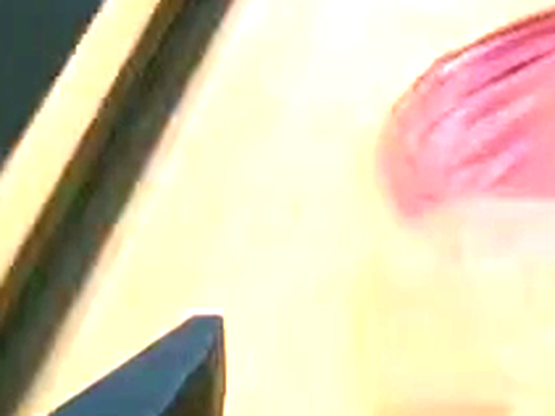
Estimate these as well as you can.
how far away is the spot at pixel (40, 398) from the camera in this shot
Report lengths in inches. 9.8 inches from the camera.
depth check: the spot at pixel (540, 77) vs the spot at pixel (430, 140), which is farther It would be the spot at pixel (430, 140).
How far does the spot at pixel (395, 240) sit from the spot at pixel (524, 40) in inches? I'd say 3.4 inches.
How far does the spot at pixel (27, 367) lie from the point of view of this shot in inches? Estimated at 9.7 inches.
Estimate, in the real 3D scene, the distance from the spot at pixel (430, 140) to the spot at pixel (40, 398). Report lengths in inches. 5.6 inches
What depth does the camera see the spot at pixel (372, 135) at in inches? 11.9 inches.
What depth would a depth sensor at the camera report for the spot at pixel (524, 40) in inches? Its depth is about 9.3 inches.
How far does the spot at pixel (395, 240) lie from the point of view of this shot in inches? Looks like 11.5 inches.
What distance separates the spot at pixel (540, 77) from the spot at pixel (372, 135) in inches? The distance is about 3.3 inches.
